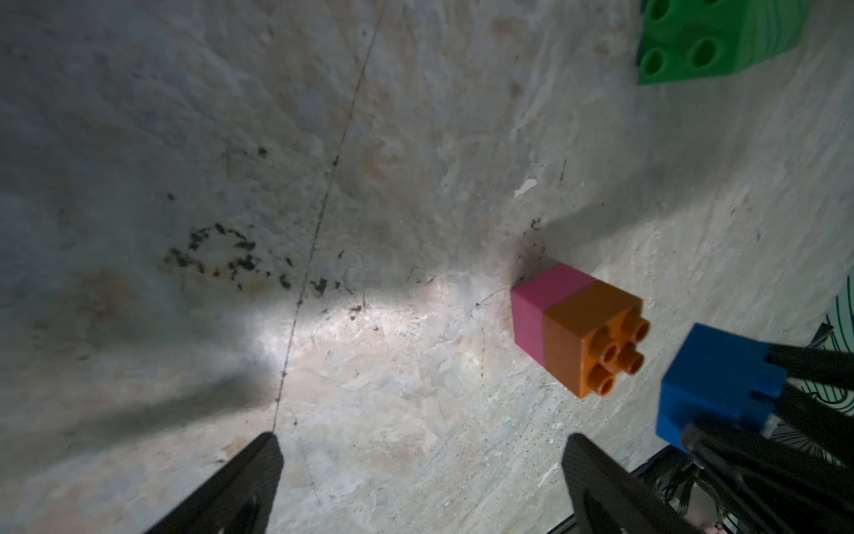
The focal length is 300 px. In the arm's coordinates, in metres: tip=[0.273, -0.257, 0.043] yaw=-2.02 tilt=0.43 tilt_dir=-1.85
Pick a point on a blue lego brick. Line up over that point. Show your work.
Blue lego brick: pixel (719, 370)
Going straight down, the gripper lands at: (386, 369)
Gap right in the image ≈ 0.104 m
Gap up in the image ≈ 0.012 m
Image right, in the arm's axes = (cos(yaw), sin(yaw)) = (cos(-2.02), sin(-2.02)) = (-0.434, -0.901)
Image up, in the arm's axes = (-sin(yaw), cos(yaw)) = (0.901, -0.434)
Move = gap right × image right + gap up × image up = 0.104 × (-0.434, -0.901) + 0.012 × (0.901, -0.434) = (-0.034, -0.099) m
Target = tip + move = (0.273, -0.257) + (-0.034, -0.099) = (0.239, -0.356) m
Distance to move = √((-0.034)² + (-0.099)²) = 0.105 m
Lined up to begin with (within 0.02 m)? 0.105 ≥ 0.02, so no
